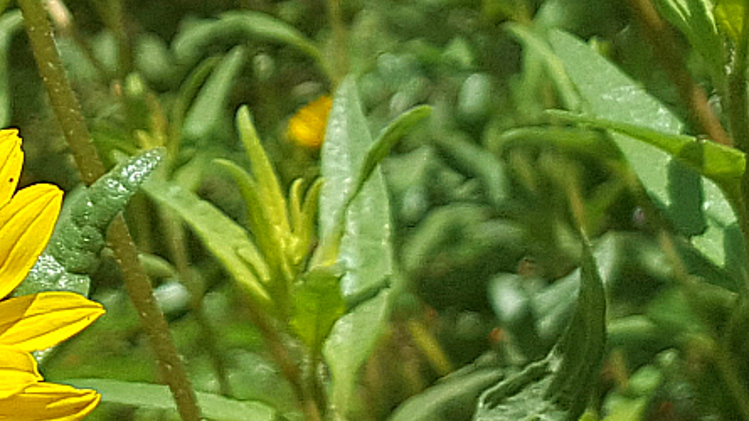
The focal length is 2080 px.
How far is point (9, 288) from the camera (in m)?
0.219
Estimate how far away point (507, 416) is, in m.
0.255
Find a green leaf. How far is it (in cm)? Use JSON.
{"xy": [354, 239], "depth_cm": 29.6}
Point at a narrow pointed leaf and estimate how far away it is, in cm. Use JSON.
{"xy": [536, 406], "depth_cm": 25.3}
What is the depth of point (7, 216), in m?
0.218
